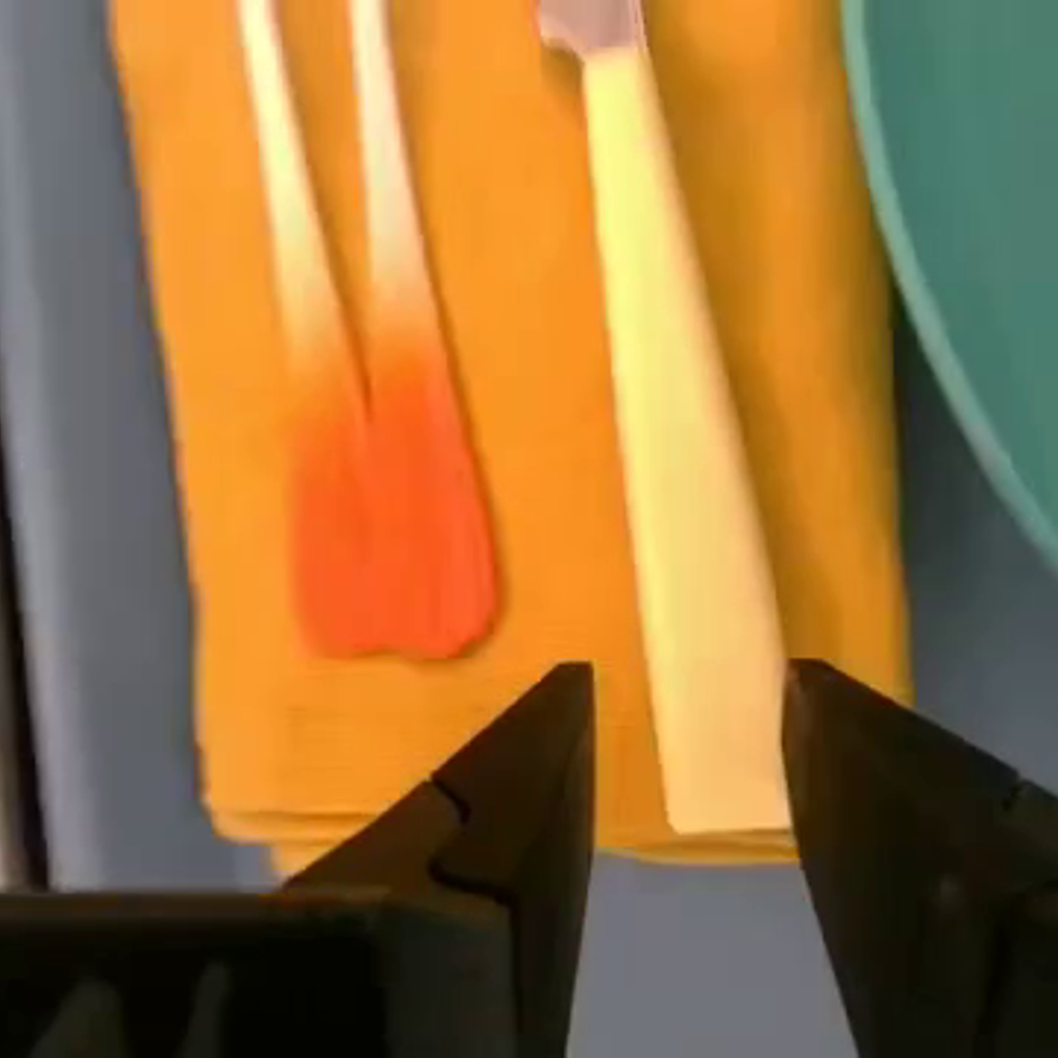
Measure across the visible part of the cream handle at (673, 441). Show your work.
Physical size ~ 1.6 cm
Edges: (621, 448), (737, 433)
Apparent size = sqrt((737 - 621)**2 + (448 - 433)**2) = 117 px
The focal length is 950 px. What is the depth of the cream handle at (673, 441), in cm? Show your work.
Distance = focal length * physical size / apparent size = 950 * 1.6 / 117 = 13.0 cm
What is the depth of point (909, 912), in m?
0.072
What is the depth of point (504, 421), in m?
0.147
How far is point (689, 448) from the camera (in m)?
0.131
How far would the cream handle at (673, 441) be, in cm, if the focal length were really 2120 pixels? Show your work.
Distance = focal length * physical size / apparent size = 2120 * 1.6 / 117 = 29.0 cm
